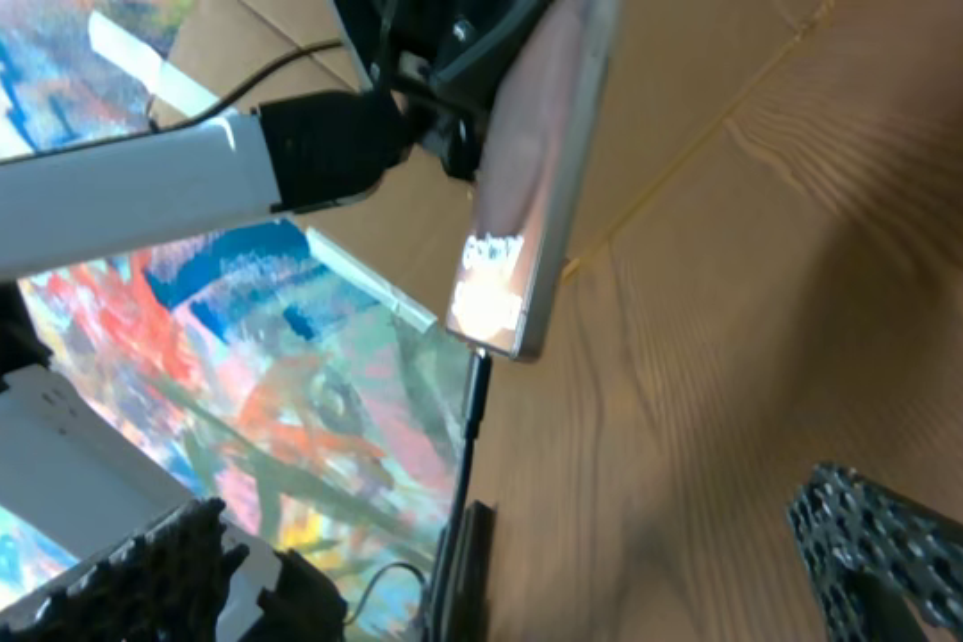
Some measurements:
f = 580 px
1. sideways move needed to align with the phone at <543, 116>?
1.6 cm right
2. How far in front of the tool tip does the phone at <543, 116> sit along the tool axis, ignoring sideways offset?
roughly 11.2 cm
